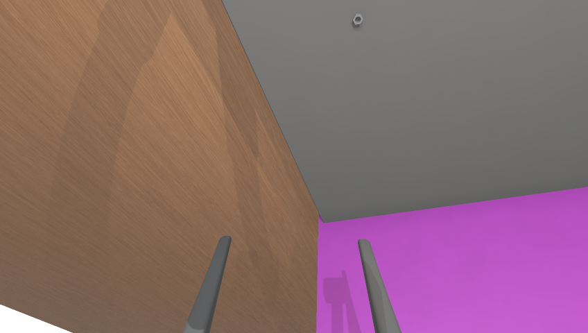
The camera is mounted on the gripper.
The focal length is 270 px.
Operator: In 3D, how far are the fingertips from the spot at pixel (x=437, y=134)?
A) 35 centimetres B) 55 centimetres
Robot: A
Operator: left shift needed to align gripper with the nut near (x=356, y=16)?
A) No B) Yes
Robot: A
Operator: Would the hand remain short of the spot at pixel (x=390, y=130) following a 50 centimetres forward move along its axis?
A) No B) Yes
Robot: A
Operator: How far away from the fingertips is the spot at pixel (x=537, y=5)?
A) 35 centimetres B) 24 centimetres C) 16 centimetres
Robot: A
Operator: How much does the wrist need to advance for the fingertips to be even with the nut near (x=356, y=16)?
A) 46 centimetres B) 25 centimetres
Robot: B
